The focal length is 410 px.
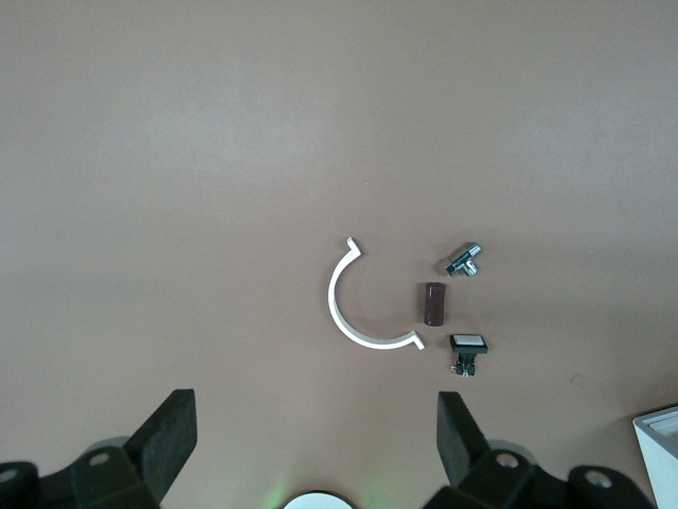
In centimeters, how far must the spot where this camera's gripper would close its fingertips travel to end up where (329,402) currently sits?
53.6

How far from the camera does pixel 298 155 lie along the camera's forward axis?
1.979ft

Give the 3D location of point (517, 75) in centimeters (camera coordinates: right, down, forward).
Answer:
(24.3, -25.4, 56.5)

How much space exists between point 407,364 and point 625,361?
0.335m

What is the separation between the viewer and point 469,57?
564mm

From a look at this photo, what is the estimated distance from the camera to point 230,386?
67.8 cm

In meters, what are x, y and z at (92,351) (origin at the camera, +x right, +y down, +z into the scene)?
(-0.419, 0.155, 0.684)

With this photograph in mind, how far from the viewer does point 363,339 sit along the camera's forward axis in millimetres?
631

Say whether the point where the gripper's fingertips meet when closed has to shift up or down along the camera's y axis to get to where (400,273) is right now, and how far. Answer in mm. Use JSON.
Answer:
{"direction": "up", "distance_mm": 41}

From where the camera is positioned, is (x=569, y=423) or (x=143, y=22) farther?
(x=569, y=423)

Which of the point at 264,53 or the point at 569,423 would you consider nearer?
the point at 264,53

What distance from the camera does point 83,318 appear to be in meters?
0.674

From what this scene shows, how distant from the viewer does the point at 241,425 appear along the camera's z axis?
69.0 cm

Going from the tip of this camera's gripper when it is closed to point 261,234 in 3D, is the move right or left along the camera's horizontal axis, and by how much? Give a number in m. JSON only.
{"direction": "left", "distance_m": 0.114}

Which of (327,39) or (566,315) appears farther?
(566,315)

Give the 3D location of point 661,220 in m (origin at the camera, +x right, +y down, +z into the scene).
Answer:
(0.460, -0.056, 0.587)

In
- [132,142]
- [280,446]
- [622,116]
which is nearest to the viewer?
[622,116]

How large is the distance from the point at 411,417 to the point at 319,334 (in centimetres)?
20.4

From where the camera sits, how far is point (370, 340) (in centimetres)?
63.3

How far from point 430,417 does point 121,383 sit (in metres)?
0.521

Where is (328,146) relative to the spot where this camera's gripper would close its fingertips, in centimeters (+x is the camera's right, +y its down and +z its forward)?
(-0.9, -22.6, 43.4)

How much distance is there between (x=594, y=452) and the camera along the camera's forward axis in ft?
2.159

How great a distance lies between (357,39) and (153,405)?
0.665 metres

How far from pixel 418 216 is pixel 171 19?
1.491 ft

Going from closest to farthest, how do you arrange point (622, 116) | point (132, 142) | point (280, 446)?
point (622, 116), point (132, 142), point (280, 446)

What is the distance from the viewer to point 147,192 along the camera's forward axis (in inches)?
24.73

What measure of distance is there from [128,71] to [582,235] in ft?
2.321
